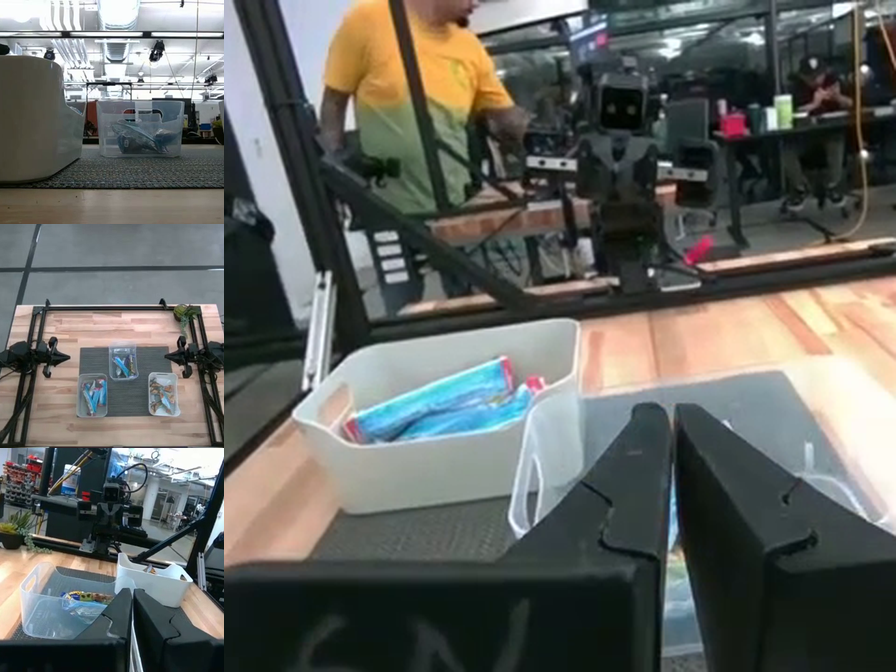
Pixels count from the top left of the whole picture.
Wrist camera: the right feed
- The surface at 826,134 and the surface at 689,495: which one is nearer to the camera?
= surface at 689,495
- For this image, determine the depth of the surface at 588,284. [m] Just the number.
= 0.84
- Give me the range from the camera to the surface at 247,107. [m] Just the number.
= 3.21
